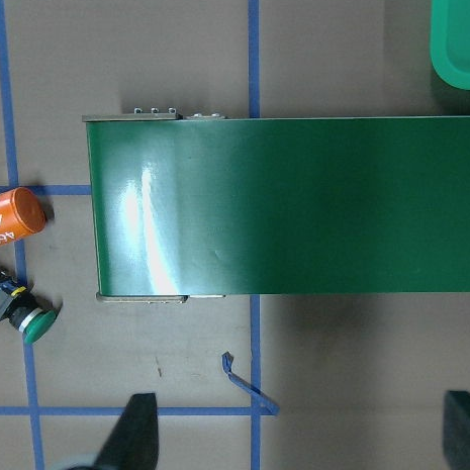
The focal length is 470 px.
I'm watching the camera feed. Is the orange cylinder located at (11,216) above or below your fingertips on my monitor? Above.
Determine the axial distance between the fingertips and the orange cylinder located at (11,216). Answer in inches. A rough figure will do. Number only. 11
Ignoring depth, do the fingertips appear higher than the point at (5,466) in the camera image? Yes.
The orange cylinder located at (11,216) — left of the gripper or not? Yes.
